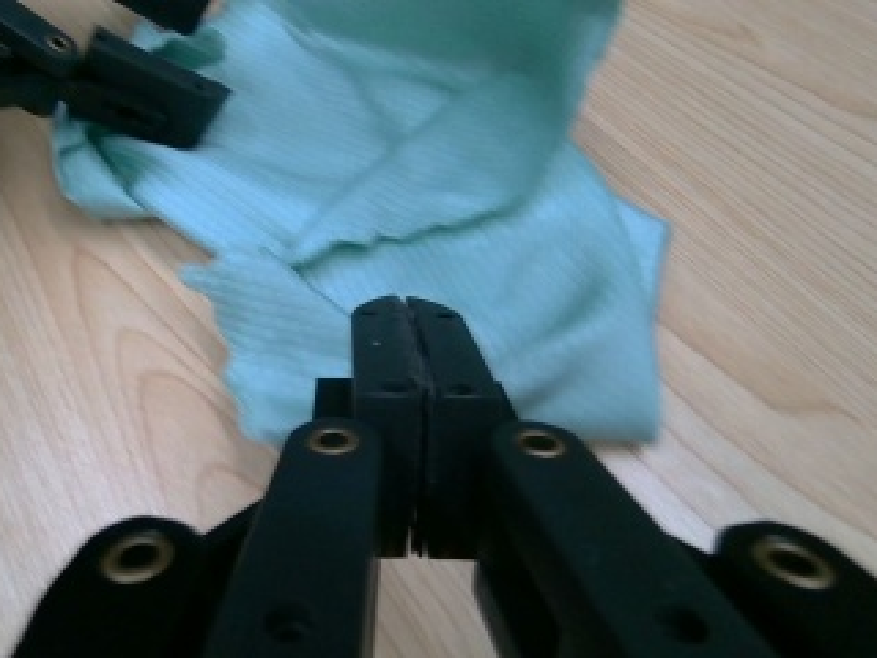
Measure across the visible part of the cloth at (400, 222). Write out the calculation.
True size ≈ 13.3 cm
Opposite edges: (163, 222), (659, 222)
Size in the image = 659 − 163 = 496 px
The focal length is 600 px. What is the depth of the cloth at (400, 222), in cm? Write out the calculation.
Depth = focal length × true size / size in the image = 600 × 13.3 / 496 = 16.1 cm
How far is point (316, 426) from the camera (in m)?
0.076
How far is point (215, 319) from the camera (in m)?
0.149
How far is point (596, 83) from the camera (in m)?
0.194
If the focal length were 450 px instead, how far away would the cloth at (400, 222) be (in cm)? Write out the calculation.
Depth = focal length × true size / size in the image = 450 × 13.3 / 496 = 12.1 cm
